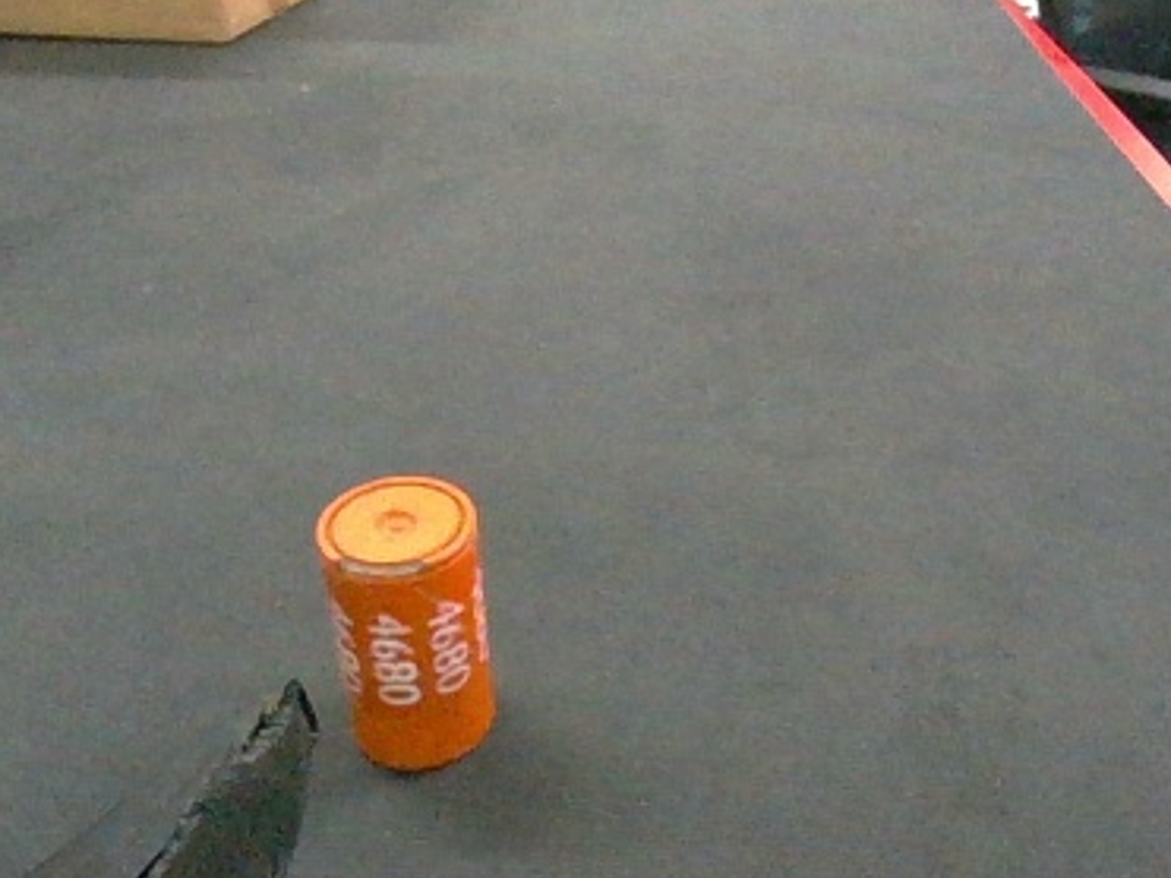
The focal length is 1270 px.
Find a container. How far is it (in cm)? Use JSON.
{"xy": [402, 538], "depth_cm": 36.5}
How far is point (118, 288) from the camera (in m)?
0.71
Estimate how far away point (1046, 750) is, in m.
0.41
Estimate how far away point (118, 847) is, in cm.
8.1
